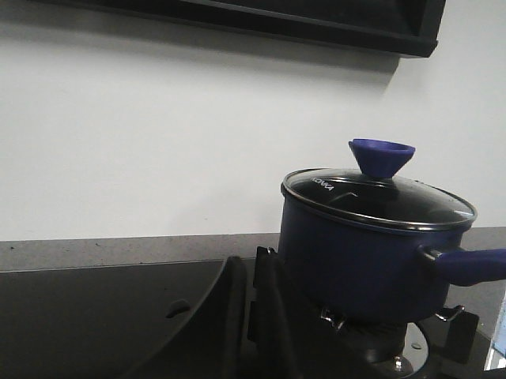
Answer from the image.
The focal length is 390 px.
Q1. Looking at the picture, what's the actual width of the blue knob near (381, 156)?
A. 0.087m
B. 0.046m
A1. B.

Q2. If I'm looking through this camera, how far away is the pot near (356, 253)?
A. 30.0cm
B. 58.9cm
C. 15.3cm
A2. A.

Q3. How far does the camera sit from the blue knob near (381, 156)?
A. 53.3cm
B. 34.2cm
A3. B.

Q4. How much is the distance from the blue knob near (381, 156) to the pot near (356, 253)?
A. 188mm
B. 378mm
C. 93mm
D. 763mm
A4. C.

